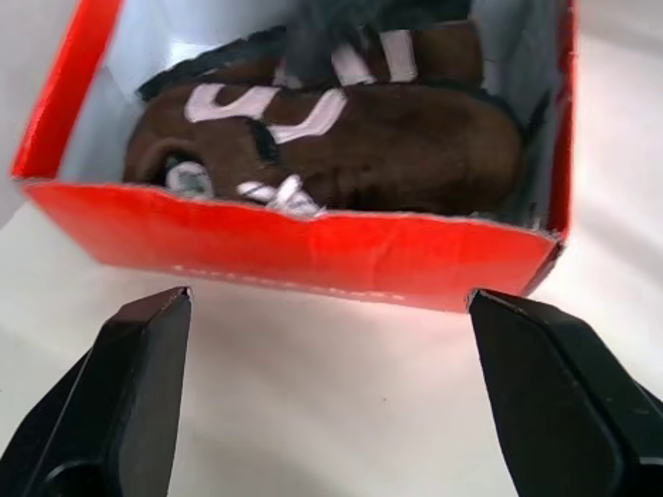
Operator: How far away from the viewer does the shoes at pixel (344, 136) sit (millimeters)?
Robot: Roughly 217 mm
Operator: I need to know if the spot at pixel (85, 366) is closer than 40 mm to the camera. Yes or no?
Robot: No
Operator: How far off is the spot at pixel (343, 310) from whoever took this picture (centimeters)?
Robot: Roughly 26.0 cm
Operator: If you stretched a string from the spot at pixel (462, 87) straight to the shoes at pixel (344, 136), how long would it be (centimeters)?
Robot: Roughly 5.4 cm
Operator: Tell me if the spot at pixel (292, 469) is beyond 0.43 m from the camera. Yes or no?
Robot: No
